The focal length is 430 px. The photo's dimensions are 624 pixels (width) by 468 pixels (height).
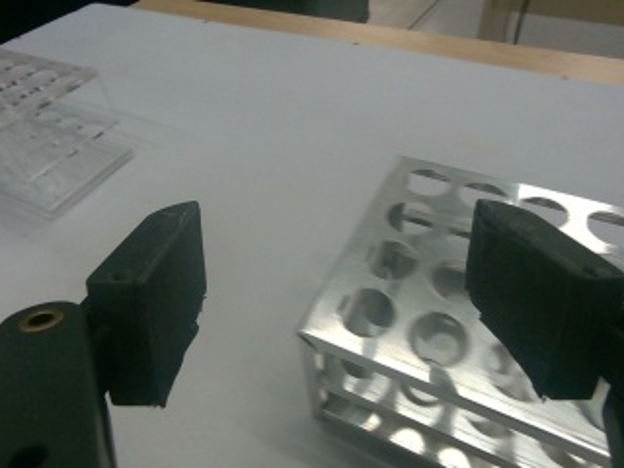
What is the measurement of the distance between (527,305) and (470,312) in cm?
5.7

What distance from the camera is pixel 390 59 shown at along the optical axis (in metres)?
0.418

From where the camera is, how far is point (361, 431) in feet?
0.596

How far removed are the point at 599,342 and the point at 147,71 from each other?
1.519ft

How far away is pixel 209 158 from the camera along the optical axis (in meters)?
0.324

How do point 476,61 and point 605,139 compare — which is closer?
point 605,139

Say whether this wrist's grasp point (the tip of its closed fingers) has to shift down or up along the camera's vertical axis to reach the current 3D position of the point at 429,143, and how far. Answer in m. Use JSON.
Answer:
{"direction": "up", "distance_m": 0.075}

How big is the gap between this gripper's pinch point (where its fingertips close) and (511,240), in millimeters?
44

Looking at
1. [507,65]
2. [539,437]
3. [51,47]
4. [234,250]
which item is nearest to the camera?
[539,437]

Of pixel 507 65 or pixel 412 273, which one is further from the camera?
pixel 507 65

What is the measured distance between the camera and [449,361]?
12.5 cm

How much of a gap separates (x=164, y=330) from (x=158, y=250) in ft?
0.048

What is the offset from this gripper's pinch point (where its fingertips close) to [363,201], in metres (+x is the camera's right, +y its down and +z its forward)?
(0.027, -0.028, 0.169)

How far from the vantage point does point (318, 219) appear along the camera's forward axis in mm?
272

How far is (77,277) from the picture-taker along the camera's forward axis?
0.823 ft

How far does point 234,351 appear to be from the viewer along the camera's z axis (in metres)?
0.212

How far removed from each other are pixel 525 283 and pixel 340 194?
21.1cm

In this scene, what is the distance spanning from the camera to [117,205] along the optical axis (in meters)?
0.293

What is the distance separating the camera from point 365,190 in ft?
0.949

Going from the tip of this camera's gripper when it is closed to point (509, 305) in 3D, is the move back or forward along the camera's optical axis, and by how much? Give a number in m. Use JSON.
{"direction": "back", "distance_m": 0.028}

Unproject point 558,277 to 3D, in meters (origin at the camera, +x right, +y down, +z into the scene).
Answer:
(0.042, 0.007, 0.073)

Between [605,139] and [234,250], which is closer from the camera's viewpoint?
[234,250]

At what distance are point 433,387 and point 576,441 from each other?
0.120ft

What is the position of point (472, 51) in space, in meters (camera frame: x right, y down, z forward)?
(0.175, -0.198, 0.460)

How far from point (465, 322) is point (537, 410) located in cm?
3.0

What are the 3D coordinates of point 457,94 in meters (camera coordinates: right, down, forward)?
(0.126, -0.121, 0.367)

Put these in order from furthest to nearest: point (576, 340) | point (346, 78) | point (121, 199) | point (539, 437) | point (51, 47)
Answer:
point (51, 47), point (346, 78), point (121, 199), point (539, 437), point (576, 340)
